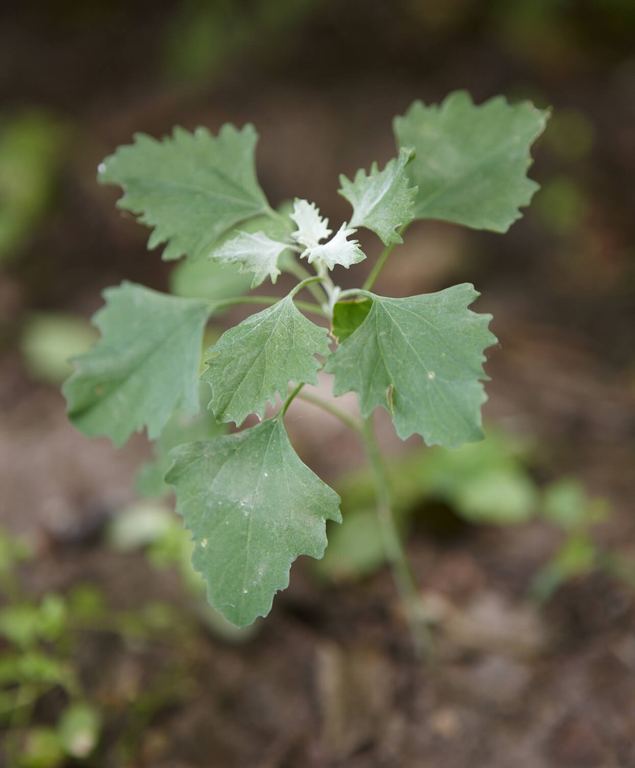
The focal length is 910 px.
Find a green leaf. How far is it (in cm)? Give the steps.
Pixel: (250, 514)
Edge pixels: (246, 430), (253, 619)
Size in the image = √((253 − 246)² + (619 − 430)²) = 189 px
Physical size ≈ 4.4 cm
Depth = focal length × physical size / size in the image = 910 × 4.4 / 189 = 21.2 cm
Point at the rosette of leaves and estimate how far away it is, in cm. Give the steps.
Pixel: (286, 342)
Edge pixels: (175, 487), (467, 96)
Size in the image = √((467 − 175)² + (487 − 96)²) = 488 px
Physical size ≈ 11.8 cm
Depth = focal length × physical size / size in the image = 910 × 11.8 / 488 = 22.0 cm
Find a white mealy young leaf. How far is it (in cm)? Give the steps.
Pixel: (382, 197)
Edge pixels: (373, 231), (402, 147)
Size in the image = √((402 − 373)² + (231 − 147)²) = 89 px
Physical size ≈ 2.1 cm
Depth = focal length × physical size / size in the image = 910 × 2.1 / 89 = 21.5 cm
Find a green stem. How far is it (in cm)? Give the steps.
Pixel: (397, 547)
Edge pixels: (365, 420), (424, 655)
Size in the image = √((424 − 365)² + (655 − 420)²) = 242 px
Physical size ≈ 7.4 cm
Depth = focal length × physical size / size in the image = 910 × 7.4 / 242 = 27.8 cm
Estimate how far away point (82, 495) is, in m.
0.36
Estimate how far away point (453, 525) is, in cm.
35.4
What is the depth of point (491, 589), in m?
0.33
